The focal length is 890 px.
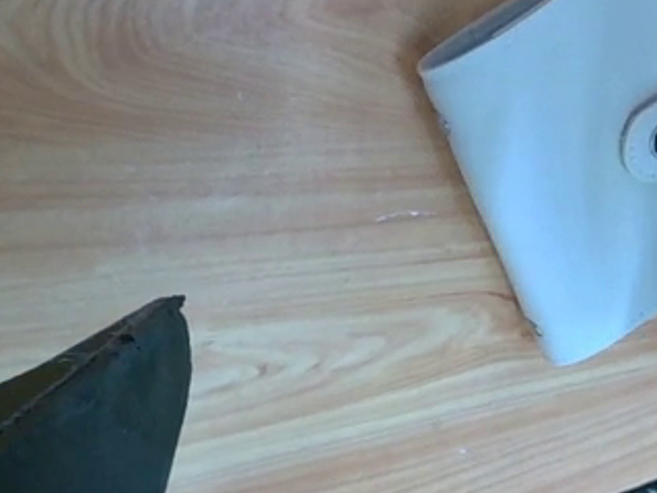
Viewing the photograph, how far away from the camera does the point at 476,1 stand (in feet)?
0.728

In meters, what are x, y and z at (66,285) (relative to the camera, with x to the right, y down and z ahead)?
(-0.056, 0.008, 0.201)

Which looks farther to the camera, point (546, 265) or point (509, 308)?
point (509, 308)

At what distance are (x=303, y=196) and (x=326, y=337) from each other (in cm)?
4.0

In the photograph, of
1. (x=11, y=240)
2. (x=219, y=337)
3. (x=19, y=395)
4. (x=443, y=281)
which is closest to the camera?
(x=19, y=395)

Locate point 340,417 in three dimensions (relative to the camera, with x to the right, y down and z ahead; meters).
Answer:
(0.004, 0.047, 0.248)

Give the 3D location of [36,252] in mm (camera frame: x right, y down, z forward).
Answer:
(-61, 1, 196)

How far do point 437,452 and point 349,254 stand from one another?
0.252ft

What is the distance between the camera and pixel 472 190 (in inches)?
9.03

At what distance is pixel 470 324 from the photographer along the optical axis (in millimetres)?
258

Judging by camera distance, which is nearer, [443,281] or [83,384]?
[83,384]

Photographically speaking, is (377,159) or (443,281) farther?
(443,281)

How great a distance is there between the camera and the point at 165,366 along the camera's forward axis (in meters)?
0.139

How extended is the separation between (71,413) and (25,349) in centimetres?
10.4

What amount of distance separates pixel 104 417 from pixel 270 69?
0.110 m

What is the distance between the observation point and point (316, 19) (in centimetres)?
20.5

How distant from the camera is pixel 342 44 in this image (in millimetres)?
210

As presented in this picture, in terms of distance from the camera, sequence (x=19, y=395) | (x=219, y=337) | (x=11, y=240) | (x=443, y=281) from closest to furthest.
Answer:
(x=19, y=395), (x=11, y=240), (x=219, y=337), (x=443, y=281)

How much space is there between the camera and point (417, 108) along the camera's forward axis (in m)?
0.225

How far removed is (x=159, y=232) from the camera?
0.206 meters

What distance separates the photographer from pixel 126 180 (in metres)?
0.199

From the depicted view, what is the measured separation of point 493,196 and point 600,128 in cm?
3.4

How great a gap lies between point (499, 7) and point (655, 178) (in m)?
0.066
